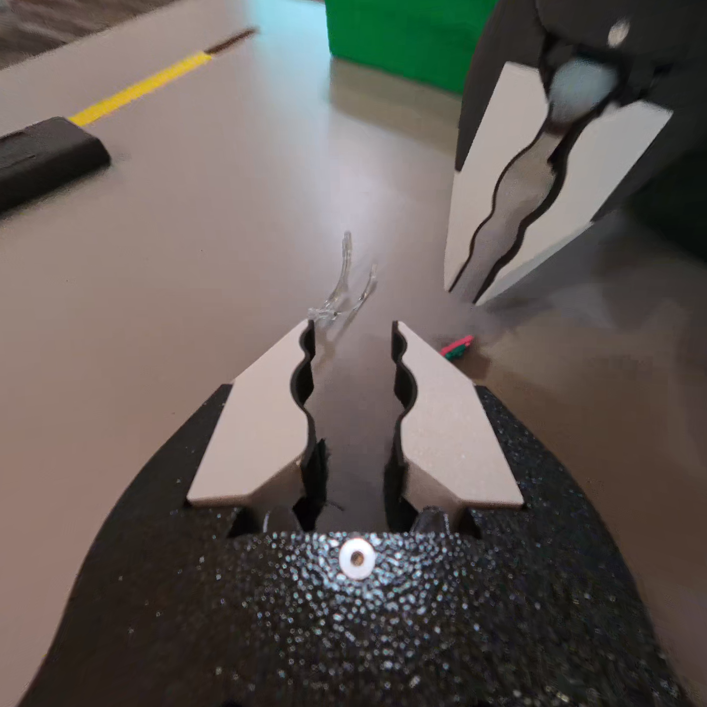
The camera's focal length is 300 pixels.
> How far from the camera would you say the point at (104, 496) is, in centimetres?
Looks like 14.4 cm.
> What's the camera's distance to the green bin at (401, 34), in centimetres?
Close to 34.6 cm.
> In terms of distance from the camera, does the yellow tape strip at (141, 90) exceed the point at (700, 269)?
yes
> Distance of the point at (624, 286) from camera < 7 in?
no
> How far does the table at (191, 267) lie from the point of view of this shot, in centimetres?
About 21.6 cm from the camera.
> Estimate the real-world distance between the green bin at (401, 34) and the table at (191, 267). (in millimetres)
Estimated: 378 mm.
